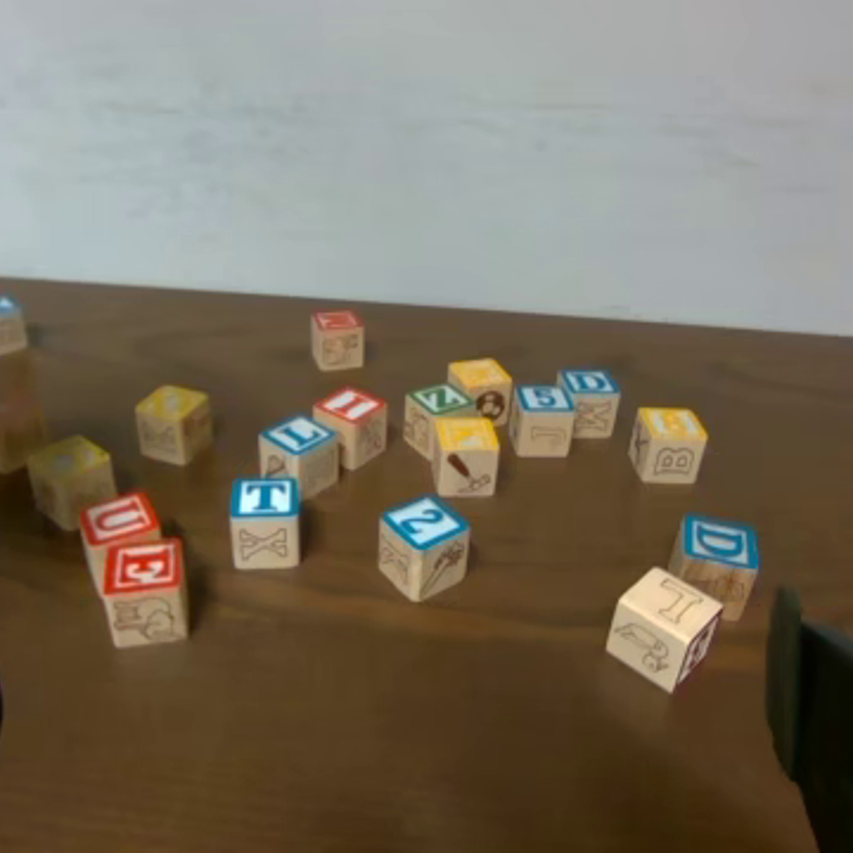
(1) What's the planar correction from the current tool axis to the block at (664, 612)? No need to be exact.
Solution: To center the block at (664, 612) on the tool axis, the gripper moves 0.11 m to the right and 0.12 m down.
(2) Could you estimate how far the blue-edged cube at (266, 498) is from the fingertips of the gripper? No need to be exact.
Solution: About 0.26 m straight-line.
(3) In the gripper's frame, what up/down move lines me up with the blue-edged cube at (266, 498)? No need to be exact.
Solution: The up/down move of the end effector in its own frame that lines it up with the blue-edged cube at (266, 498) is 0.10 m down.
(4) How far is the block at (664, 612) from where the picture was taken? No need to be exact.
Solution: Its depth is about 0.30 m.
